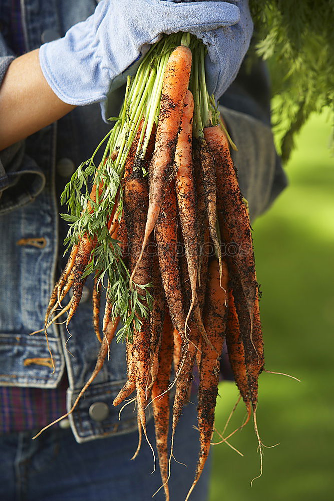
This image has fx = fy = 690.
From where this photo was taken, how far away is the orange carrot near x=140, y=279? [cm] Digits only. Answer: 60
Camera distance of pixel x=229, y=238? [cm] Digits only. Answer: 62
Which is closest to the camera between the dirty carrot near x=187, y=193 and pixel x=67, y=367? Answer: dirty carrot near x=187, y=193
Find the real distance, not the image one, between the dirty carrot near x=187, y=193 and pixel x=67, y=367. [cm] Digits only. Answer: 25
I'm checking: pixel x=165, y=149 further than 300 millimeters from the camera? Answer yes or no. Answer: Yes
